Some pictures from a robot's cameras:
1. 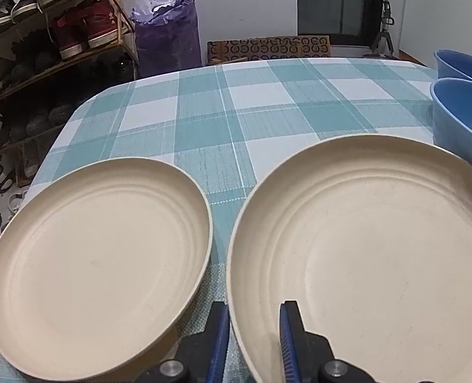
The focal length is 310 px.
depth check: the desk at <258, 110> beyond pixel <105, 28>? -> No.
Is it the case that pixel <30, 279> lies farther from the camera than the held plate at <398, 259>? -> Yes.
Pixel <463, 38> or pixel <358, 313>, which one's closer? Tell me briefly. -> I'd say pixel <358, 313>.
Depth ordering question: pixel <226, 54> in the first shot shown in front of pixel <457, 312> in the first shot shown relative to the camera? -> No.
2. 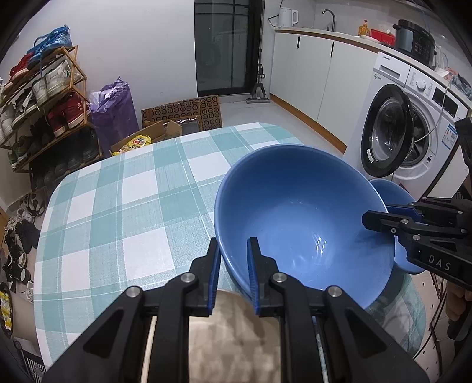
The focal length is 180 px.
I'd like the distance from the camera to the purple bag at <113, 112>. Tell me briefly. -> It's roughly 59.3 cm from the lens.
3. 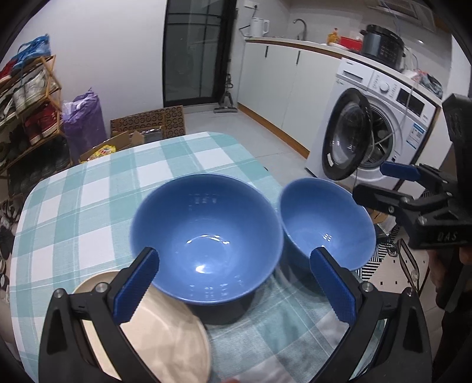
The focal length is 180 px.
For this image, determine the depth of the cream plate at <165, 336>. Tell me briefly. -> Roughly 16.0 cm.
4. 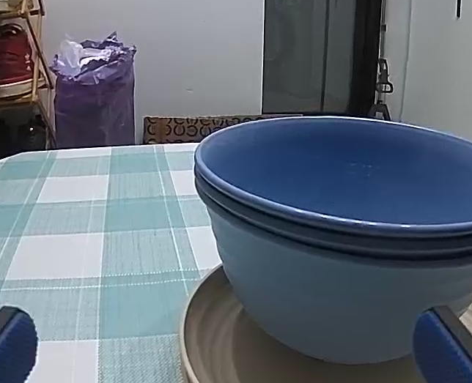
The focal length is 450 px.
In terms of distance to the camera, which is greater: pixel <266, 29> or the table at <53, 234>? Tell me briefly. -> Pixel <266, 29> is more distant.
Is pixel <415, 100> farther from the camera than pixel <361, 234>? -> Yes.
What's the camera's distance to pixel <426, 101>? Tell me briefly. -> 198.9 cm, roughly.
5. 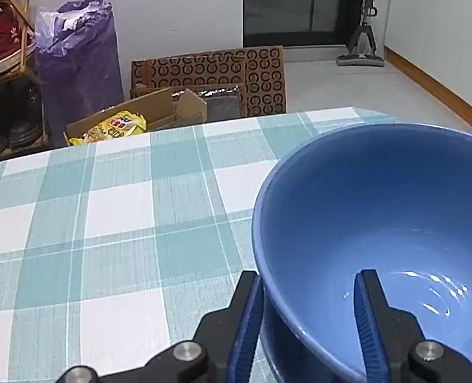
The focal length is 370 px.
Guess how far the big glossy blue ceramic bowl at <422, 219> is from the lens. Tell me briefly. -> 20.5 cm or so.
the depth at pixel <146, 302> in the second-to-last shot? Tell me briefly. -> It's roughly 29.7 cm from the lens.
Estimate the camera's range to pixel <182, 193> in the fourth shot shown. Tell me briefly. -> Roughly 47.9 cm.
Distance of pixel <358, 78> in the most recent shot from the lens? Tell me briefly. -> It's 170.4 cm away.
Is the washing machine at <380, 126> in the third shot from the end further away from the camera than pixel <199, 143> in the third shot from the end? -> Yes.
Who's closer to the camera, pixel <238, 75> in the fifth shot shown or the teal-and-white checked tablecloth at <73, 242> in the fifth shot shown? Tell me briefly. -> That's the teal-and-white checked tablecloth at <73, 242> in the fifth shot shown.
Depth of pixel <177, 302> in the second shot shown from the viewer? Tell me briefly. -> About 6.0 cm.
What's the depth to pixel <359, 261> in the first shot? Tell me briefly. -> 15.9 cm from the camera.
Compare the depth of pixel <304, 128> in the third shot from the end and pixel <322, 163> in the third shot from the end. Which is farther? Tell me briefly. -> Probably pixel <304, 128> in the third shot from the end.
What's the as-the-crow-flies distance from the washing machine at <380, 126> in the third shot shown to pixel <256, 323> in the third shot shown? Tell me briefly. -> Looks like 135.8 cm.
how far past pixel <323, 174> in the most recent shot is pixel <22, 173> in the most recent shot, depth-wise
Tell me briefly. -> Looks like 25.8 cm.
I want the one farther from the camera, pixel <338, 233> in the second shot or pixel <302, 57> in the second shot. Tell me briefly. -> The farther one is pixel <302, 57> in the second shot.
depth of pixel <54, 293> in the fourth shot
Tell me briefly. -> Around 29.9 cm.
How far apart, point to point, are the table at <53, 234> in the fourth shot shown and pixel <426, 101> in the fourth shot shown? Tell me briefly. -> Around 198.9 cm.
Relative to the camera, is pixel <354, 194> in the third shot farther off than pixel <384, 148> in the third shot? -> No.
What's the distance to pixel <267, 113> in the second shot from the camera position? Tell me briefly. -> It's 159.7 cm away.
